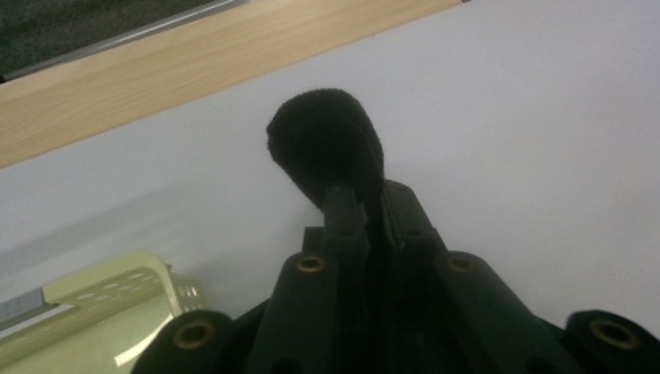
Figure out whether the spot at pixel (113, 199) or the spot at pixel (633, 117) is nearer the camera. the spot at pixel (113, 199)
Figure out whether the spot at pixel (431, 292) or the spot at pixel (252, 97) is nearer the camera. the spot at pixel (431, 292)
Figure out whether the spot at pixel (355, 222) or the spot at pixel (476, 127) is nearer the camera. the spot at pixel (355, 222)
How far do you reckon the spot at pixel (476, 127) is from the spot at pixel (272, 111) (m)? approximately 0.191m
Looking at this photo, what's the depth of the spot at pixel (272, 111) (m)? approximately 0.321m
Based on this photo, what's the distance between the spot at pixel (355, 222) and the spot at pixel (633, 117) (m)? approximately 0.393m
Based on this photo, what's the distance between the spot at pixel (252, 97) and the spot at pixel (113, 199) (m)? approximately 0.149m
